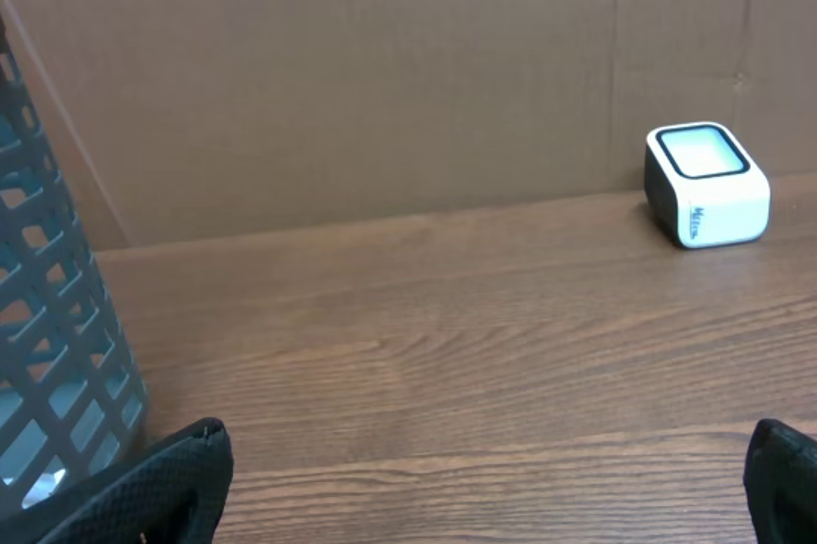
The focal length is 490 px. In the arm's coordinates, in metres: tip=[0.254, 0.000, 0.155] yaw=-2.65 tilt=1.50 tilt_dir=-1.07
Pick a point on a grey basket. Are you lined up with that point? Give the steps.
Grey basket: pixel (70, 387)
Where the gripper would land if lowered vertically: below the picture
Error right in the picture: about -0.222 m
Error up in the picture: about 0.122 m
Picture right, in the arm's axes = (cos(yaw), sin(yaw)) = (cos(-2.65), sin(-2.65)) = (-0.882, -0.472)
Picture up, in the arm's axes = (-sin(yaw), cos(yaw)) = (0.472, -0.882)
Move = error right * picture right + error up * picture up = -0.222 * (-0.882, -0.472) + 0.122 * (0.472, -0.882) = (0.253, -0.003) m
Target = tip + move = (0.254, 0.000) + (0.253, -0.003) = (0.507, -0.003) m
Distance to move = sqrt(0.253^2 + (-0.003)^2) = 0.253 m
Lined up (within 0.02 m)? 0.253 >= 0.02, so no
